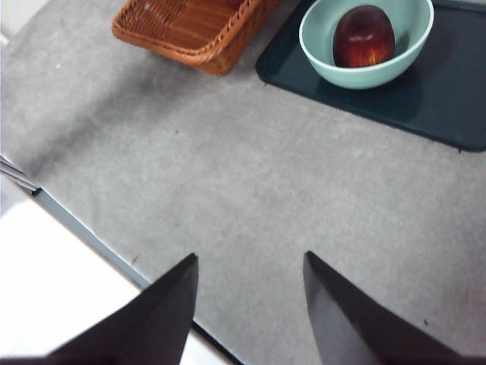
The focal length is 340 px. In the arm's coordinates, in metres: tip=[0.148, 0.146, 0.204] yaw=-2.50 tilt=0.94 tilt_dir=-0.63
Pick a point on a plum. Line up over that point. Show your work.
Plum: at (364, 36)
Where the gripper would land: (333, 325)
Error right in the picture: about 0.065 m
Error up in the picture: about 0.236 m
Picture right, in the arm's axes = (cos(yaw), sin(yaw)) = (cos(-2.50), sin(-2.50)) = (-0.801, -0.598)
Picture up, in the arm's axes = (-sin(yaw), cos(yaw)) = (0.598, -0.801)
Move = error right * picture right + error up * picture up = 0.065 * (-0.801, -0.598) + 0.236 * (0.598, -0.801) = (0.089, -0.228) m
Target = tip + move = (0.148, 0.146) + (0.089, -0.228) = (0.237, -0.082) m
Length of the move = sqrt(0.089^2 + (-0.228)^2) = 0.245 m
Lined up to begin with (within 0.02 m)? 0.245 >= 0.02, so no
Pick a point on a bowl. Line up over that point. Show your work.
Bowl: at (364, 77)
Where the gripper would land: (333, 325)
Error right in the picture: about 0.059 m
Error up in the picture: about 0.199 m
Picture right, in the arm's axes = (cos(yaw), sin(yaw)) = (cos(-2.50), sin(-2.50)) = (-0.801, -0.598)
Picture up, in the arm's axes = (-sin(yaw), cos(yaw)) = (0.598, -0.801)
Move = error right * picture right + error up * picture up = 0.059 * (-0.801, -0.598) + 0.199 * (0.598, -0.801) = (0.072, -0.195) m
Target = tip + move = (0.148, 0.146) + (0.072, -0.195) = (0.220, -0.049) m
Length of the move = sqrt(0.072^2 + (-0.195)^2) = 0.208 m
Lined up to begin with (within 0.02 m)? 0.208 >= 0.02, so no
